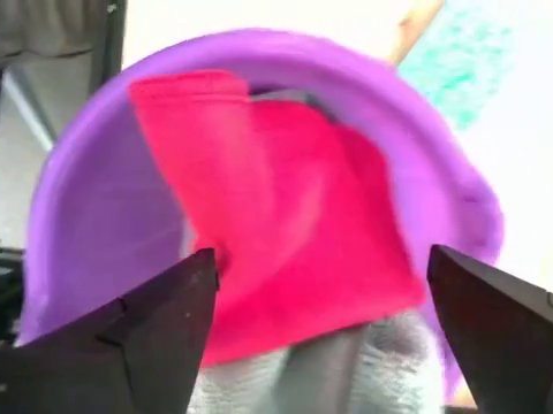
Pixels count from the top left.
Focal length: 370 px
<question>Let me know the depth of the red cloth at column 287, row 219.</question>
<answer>Its depth is about 13.1 centimeters.</answer>
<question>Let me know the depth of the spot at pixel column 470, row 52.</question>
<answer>Its depth is about 24.6 centimeters.</answer>
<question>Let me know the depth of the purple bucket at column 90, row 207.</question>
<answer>Its depth is about 15.2 centimeters.</answer>
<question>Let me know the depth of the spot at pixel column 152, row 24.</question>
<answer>Its depth is about 25.3 centimeters.</answer>
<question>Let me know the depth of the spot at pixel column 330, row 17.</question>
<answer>Its depth is about 24.7 centimeters.</answer>
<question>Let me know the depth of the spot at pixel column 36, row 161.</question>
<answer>Its depth is about 102.8 centimeters.</answer>
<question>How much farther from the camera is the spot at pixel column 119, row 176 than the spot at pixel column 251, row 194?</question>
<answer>The spot at pixel column 119, row 176 is farther by 3.1 centimeters.</answer>
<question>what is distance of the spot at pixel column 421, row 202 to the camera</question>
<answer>Estimated at 14.7 centimeters.</answer>
